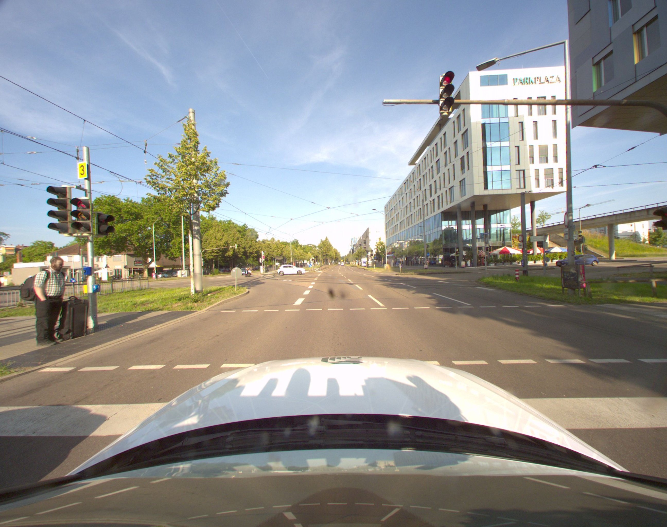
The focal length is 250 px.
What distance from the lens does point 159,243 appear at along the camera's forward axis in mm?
50154

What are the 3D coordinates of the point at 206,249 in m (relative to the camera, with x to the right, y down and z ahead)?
(-29.22, -2.79, 55.34)

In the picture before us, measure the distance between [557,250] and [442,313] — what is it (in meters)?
46.6

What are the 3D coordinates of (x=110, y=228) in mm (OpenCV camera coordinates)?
(-5749, -844, 6294)

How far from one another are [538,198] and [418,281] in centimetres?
3657

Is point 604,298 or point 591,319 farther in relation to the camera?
point 604,298

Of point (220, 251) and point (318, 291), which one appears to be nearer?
point (318, 291)

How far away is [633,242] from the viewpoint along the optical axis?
5053 centimetres

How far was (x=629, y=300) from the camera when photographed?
8235mm

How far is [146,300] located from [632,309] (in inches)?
695

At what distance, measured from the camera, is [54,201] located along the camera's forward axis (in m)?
5.71

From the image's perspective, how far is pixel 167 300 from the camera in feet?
36.8

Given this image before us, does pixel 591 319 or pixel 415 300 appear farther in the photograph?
pixel 415 300

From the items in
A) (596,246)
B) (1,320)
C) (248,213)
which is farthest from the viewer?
(596,246)

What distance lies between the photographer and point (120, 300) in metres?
12.1

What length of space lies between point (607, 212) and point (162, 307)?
57141 mm

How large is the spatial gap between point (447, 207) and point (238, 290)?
42409 millimetres

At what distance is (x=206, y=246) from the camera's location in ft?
181

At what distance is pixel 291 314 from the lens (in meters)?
7.41

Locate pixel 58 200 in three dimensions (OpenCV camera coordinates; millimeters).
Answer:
(-6390, -1380, 5697)

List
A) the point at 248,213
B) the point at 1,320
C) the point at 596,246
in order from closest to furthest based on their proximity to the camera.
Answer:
the point at 1,320
the point at 248,213
the point at 596,246

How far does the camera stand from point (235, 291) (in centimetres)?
1391

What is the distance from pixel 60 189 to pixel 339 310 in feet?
24.3
